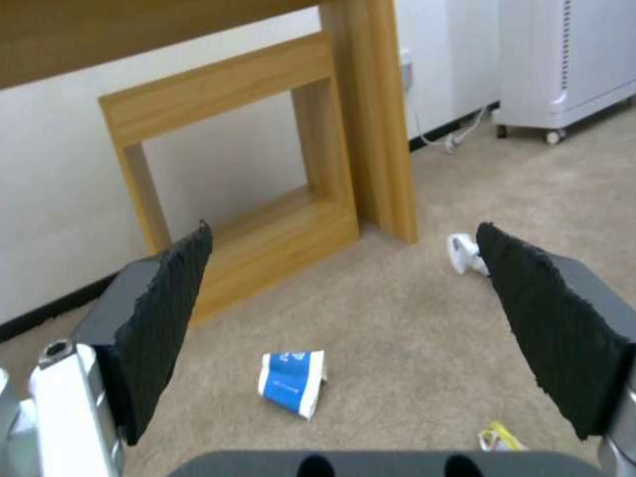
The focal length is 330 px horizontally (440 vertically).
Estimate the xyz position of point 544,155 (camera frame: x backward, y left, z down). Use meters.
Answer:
(-1.152, -0.807, -0.220)

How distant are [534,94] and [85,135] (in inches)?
62.88

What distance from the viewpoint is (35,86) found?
1022 millimetres

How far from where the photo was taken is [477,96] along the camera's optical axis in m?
1.724

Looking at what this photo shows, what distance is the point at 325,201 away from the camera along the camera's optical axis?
108.4 centimetres

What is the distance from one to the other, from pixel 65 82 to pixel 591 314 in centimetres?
136.8

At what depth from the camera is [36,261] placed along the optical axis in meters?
1.105

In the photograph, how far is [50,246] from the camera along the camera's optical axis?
1.112 meters

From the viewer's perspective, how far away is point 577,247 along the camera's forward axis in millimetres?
719

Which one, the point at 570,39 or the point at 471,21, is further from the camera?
the point at 471,21

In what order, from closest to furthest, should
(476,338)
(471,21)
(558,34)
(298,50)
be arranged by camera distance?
(476,338)
(298,50)
(558,34)
(471,21)

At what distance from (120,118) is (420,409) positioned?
2.404 ft

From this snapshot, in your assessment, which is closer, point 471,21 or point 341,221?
point 341,221

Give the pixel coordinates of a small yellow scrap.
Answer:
[498,438]

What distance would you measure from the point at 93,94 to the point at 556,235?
1399mm

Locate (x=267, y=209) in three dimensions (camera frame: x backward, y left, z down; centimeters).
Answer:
(-115.8, 18.0, -7.6)

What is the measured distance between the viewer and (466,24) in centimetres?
160.4

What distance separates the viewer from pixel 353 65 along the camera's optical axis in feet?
2.927
